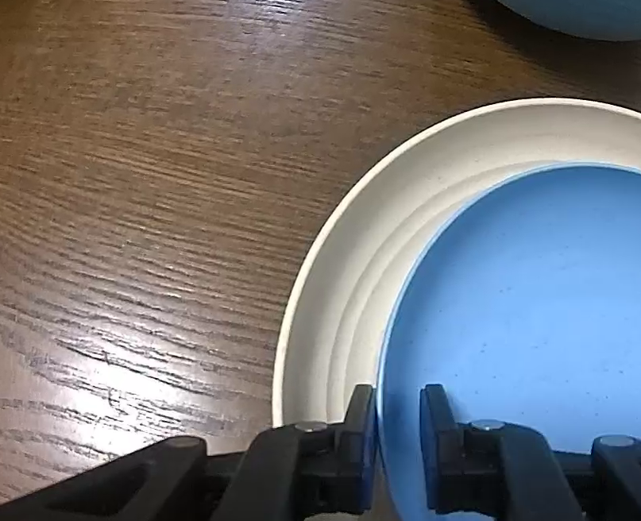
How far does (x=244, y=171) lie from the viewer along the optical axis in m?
0.204

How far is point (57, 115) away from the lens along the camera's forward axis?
8.41 inches

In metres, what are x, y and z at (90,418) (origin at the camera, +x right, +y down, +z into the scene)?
(-0.076, 0.050, 0.177)

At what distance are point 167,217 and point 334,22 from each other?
103 millimetres

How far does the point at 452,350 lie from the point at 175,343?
0.087m

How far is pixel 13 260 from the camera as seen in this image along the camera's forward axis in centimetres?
19.4

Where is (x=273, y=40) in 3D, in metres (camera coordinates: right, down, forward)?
(-0.020, -0.087, 0.223)

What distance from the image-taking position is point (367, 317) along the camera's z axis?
6.62 inches

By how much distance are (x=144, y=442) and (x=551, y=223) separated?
0.474 ft

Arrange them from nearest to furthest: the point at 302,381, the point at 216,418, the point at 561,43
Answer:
the point at 302,381 → the point at 216,418 → the point at 561,43

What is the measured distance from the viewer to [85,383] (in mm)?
180

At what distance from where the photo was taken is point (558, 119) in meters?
0.180

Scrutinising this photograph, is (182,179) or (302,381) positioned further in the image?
(182,179)

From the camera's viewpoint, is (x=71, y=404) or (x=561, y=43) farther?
(x=561, y=43)

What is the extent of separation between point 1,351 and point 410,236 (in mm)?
145

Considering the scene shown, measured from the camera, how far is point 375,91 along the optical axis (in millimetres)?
215

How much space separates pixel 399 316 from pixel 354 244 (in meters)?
0.028

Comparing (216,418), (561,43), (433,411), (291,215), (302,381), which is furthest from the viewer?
(561,43)

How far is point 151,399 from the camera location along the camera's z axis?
17.9 centimetres

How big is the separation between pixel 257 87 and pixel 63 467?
0.151m

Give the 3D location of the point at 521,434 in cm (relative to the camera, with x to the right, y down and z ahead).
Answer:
(3.6, 3.2, 9.9)

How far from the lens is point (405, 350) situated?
0.158 m

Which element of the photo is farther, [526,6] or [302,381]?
[526,6]
